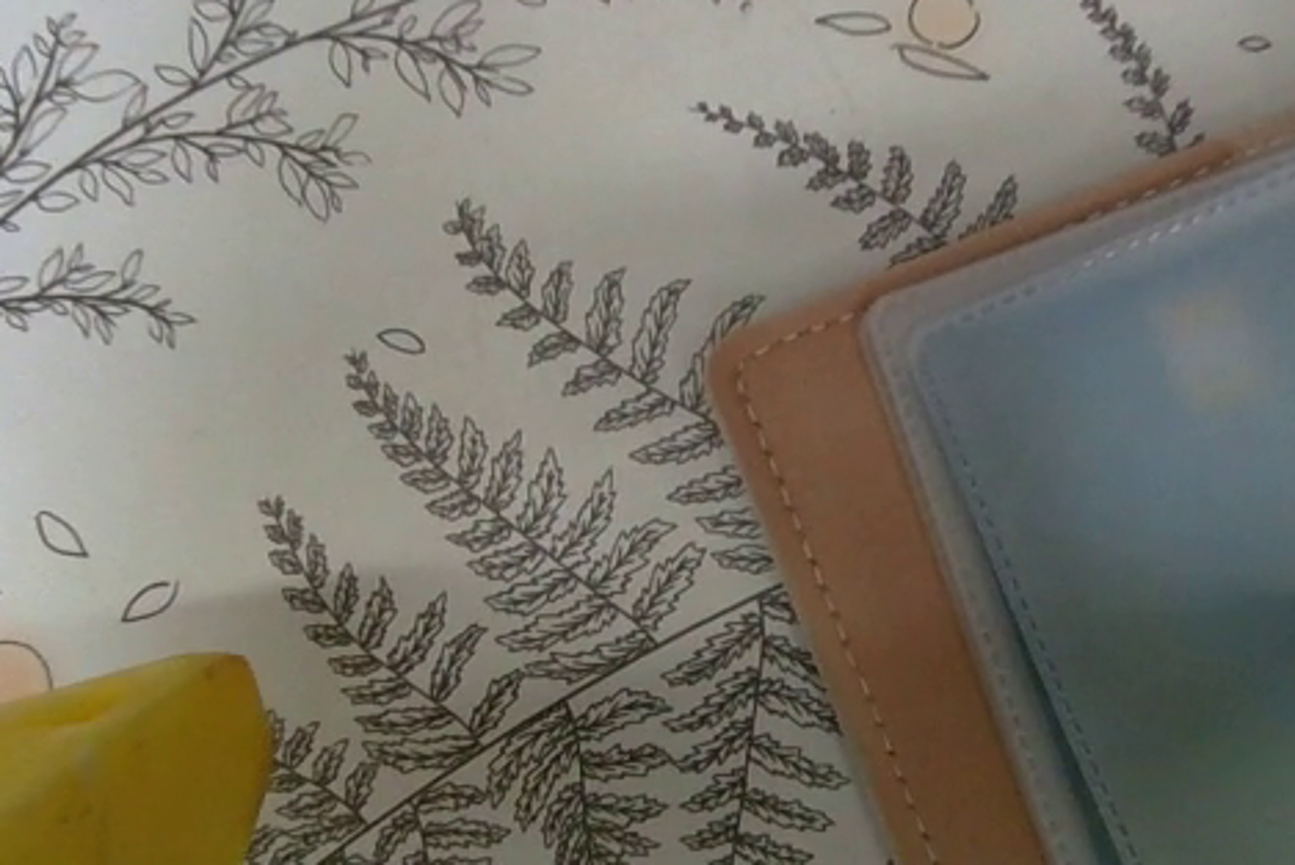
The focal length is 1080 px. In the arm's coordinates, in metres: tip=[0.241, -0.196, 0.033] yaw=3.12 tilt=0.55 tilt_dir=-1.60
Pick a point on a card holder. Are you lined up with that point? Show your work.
Card holder: at (1279, 410)
Going straight down, the gripper lands at: (795, 650)
Offset right in the image ≈ 0.047 m
Offset up in the image ≈ 0.024 m
Image right, in the arm's axes = (cos(yaw), sin(yaw)) = (cos(3.12), sin(3.12)) = (-1.000, 0.022)
Image up, in the arm's axes = (-sin(yaw), cos(yaw)) = (-0.022, -1.000)
Move = offset right × image right + offset up × image up = 0.047 × (-1.000, 0.022) + 0.024 × (-0.022, -1.000) = (-0.048, -0.023) m
Target = tip + move = (0.241, -0.196) + (-0.048, -0.023) = (0.193, -0.219) m
Distance to move = √((-0.048)² + (-0.023)²) = 0.053 m
Lined up (within 0.02 m)? 0.053 ≥ 0.02, so no
